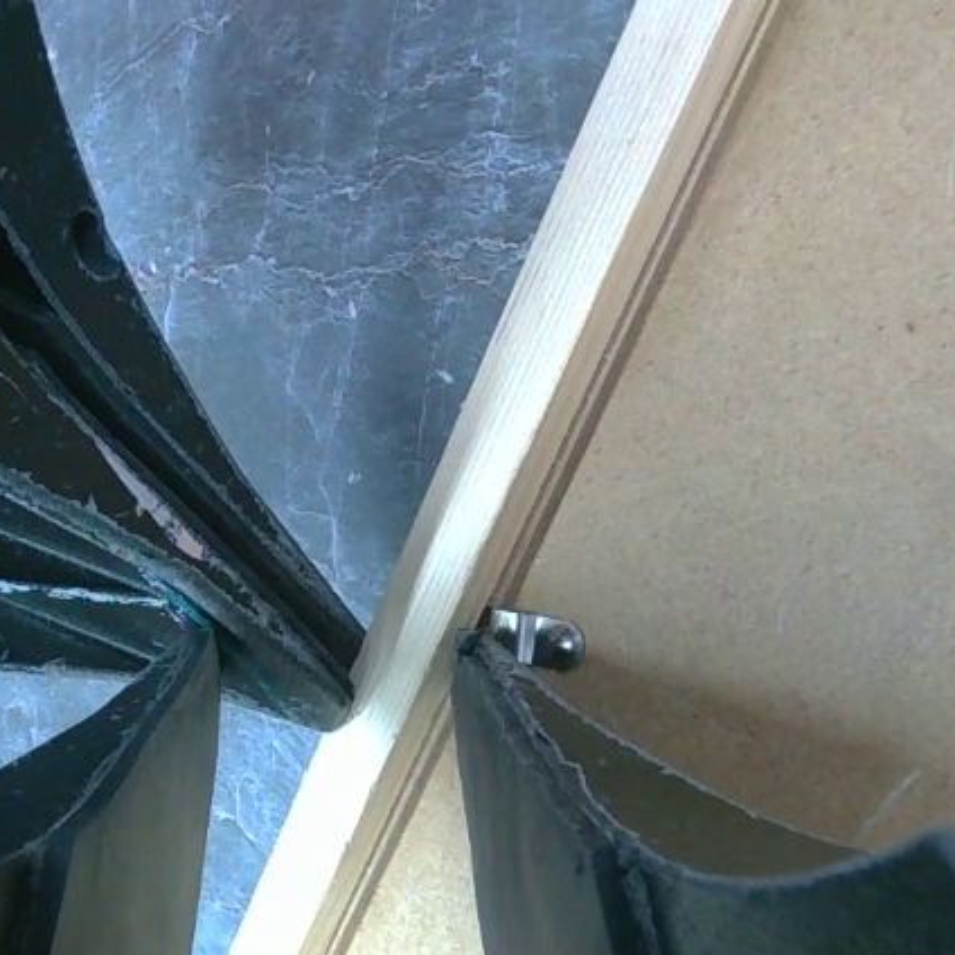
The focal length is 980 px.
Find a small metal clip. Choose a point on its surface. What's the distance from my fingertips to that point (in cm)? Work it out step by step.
Where the fingertips would meet: at (336, 653), depth ≈ 15.0 cm
Small metal clip: at (539, 636), depth ≈ 14.5 cm
Forward = object depth − fingertip depth = 14.5 − 15.0 = -0.5 cm
Right of the fingertips ≈ 3.0 cm
Down from the fingertips ≈ -0.3 cm
Straight-line distance = √(forward² + right² + down²) = √((-0.5)² + 3.0² + (-0.3)²) = 3.1 cm
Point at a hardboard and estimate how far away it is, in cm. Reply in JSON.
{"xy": [924, 546], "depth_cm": 10.9}
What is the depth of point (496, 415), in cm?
14.4
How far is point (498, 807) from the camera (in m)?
0.100
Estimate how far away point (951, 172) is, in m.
0.108
